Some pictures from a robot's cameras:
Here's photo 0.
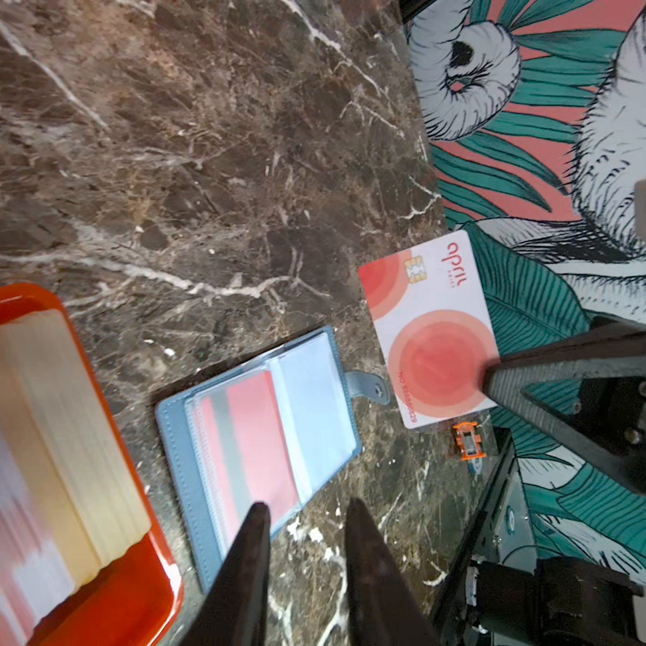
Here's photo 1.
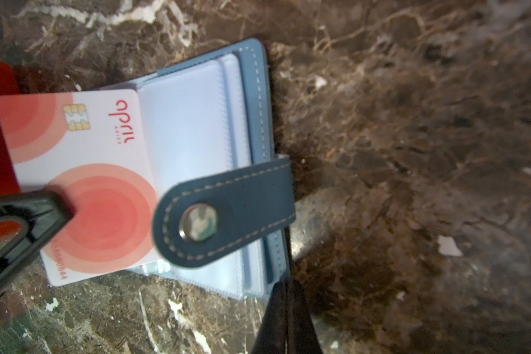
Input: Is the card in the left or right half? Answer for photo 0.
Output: right
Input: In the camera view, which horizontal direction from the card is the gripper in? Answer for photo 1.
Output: right
